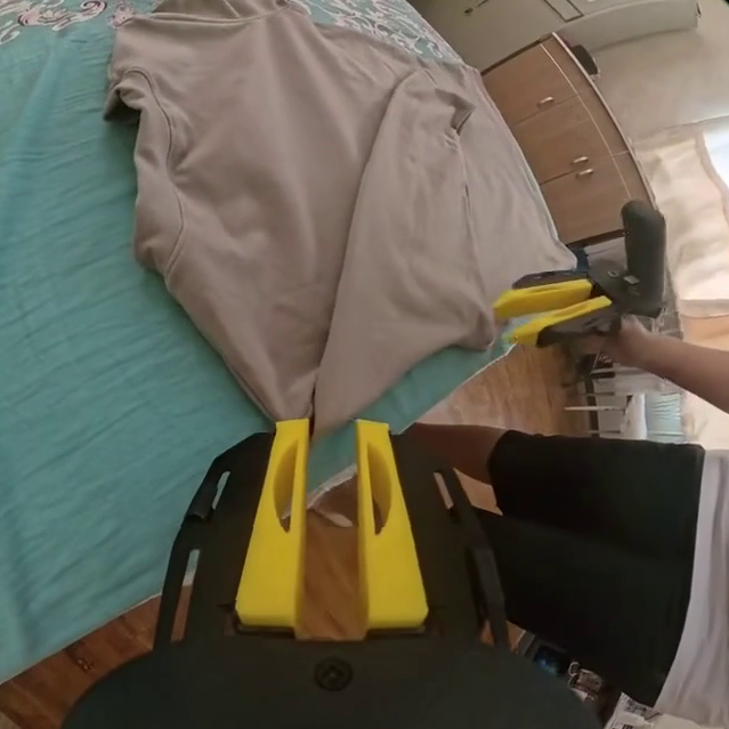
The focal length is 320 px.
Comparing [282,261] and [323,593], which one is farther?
[323,593]

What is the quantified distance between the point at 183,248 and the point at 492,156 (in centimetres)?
50.2

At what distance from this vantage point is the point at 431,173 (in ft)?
1.064

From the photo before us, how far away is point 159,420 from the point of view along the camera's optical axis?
14.8 cm

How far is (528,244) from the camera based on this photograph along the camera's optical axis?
45.2 centimetres

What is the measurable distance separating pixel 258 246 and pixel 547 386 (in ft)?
7.098

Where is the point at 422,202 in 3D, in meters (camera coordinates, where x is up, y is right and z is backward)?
(0.162, 0.058, -0.301)

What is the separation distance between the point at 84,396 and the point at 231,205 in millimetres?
142

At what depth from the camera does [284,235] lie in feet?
0.672

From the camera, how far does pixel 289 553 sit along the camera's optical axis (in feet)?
0.214

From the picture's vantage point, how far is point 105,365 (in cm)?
13.6

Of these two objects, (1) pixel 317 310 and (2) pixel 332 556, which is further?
(2) pixel 332 556

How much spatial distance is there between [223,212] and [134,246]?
5.9 cm

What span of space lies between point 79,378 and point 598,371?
2.826 m

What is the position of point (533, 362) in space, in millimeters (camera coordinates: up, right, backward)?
(45, 1023, -1821)

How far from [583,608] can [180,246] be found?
1.619 ft

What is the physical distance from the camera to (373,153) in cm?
26.6

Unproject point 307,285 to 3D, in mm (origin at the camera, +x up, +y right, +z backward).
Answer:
(53, -37, -211)

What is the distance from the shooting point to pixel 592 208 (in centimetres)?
160.1

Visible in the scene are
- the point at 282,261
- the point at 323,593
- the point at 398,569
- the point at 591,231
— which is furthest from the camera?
the point at 591,231

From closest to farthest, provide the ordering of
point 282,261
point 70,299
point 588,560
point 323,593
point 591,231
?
point 70,299 → point 282,261 → point 588,560 → point 323,593 → point 591,231

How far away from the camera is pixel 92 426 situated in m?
0.126

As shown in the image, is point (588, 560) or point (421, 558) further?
point (588, 560)
